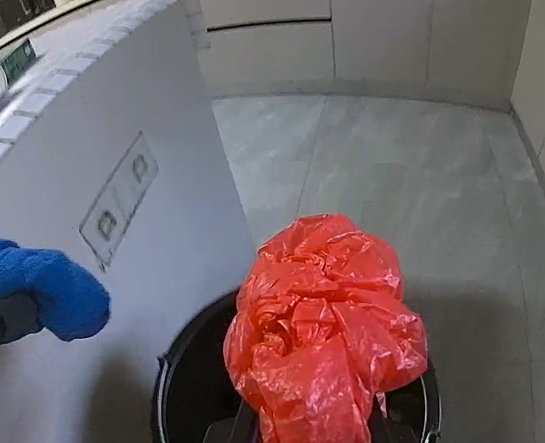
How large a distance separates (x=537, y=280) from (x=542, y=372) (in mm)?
316

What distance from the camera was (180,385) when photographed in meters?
0.32

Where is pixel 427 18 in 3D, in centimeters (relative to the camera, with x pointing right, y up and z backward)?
(62.0, 90.7, -135.8)

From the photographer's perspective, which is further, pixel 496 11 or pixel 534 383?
pixel 496 11

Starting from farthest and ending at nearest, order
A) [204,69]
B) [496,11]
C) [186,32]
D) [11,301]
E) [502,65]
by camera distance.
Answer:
[204,69] → [502,65] → [496,11] → [186,32] → [11,301]

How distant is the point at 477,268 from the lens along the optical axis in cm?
104.1

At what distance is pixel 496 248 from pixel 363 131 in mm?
762

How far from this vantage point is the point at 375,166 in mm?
1409

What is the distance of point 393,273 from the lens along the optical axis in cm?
13.1

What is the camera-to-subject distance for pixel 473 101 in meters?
1.60

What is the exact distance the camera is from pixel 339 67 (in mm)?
1673

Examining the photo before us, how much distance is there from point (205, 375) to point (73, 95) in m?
0.33

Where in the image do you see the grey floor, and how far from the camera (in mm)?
[395, 166], 1396 mm

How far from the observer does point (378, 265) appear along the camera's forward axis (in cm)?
13.1

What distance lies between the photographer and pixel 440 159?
1390 millimetres

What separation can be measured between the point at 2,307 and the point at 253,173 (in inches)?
54.30

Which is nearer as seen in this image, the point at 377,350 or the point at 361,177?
the point at 377,350

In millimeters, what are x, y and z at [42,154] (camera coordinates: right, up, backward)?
(-225, 76, -320)
